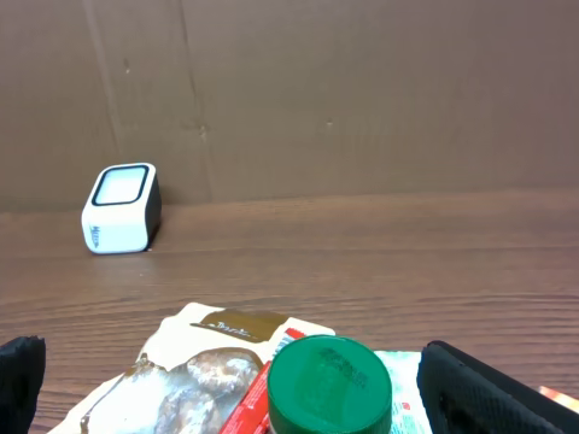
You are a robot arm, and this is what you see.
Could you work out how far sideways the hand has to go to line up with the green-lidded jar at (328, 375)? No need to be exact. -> 5 cm right
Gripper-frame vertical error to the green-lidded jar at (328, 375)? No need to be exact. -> 9 cm down
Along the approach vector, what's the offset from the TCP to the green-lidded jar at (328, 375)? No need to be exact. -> 8 cm
